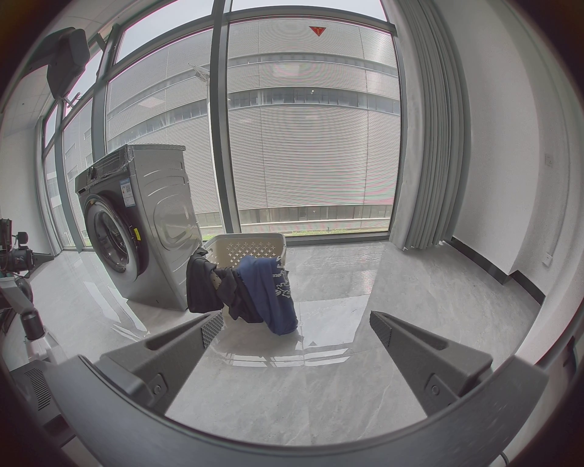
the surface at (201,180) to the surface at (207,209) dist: 25.2 cm.
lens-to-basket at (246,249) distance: 80.3 cm.
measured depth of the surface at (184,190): 76.0 cm.
